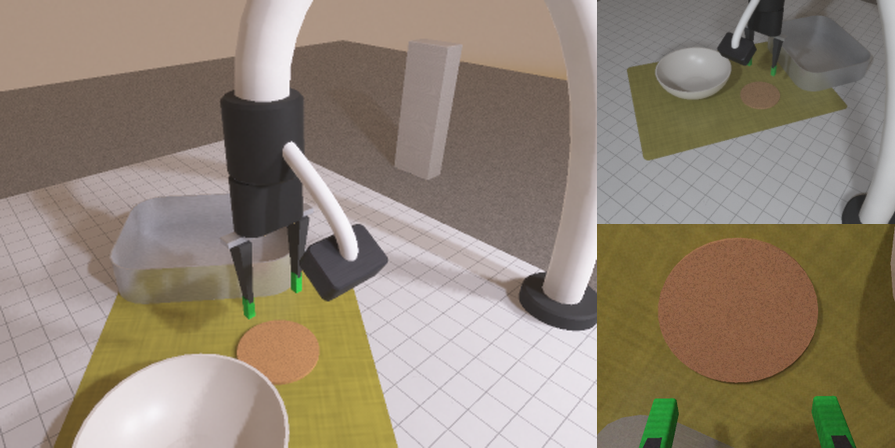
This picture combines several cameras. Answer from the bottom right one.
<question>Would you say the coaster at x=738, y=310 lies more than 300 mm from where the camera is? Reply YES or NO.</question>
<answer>NO</answer>
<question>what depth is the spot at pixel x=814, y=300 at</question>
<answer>174 mm</answer>
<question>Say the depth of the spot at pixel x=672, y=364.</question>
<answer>199 mm</answer>
